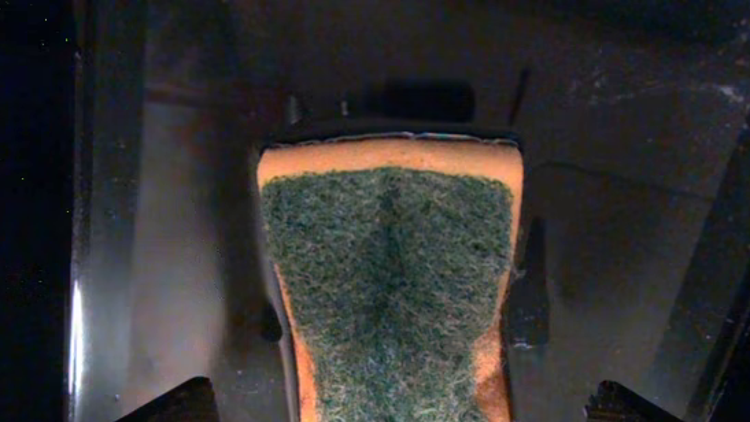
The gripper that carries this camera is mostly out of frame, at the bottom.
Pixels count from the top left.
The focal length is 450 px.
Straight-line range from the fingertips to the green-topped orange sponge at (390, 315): 20 mm.
